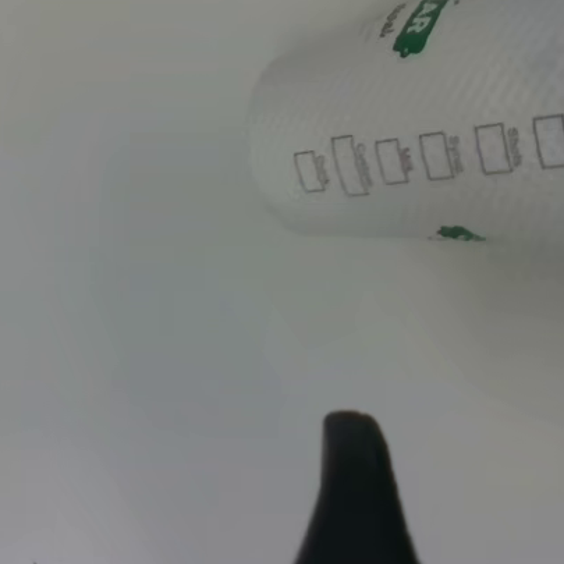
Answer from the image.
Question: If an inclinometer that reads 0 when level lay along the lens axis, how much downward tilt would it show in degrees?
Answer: approx. 62°

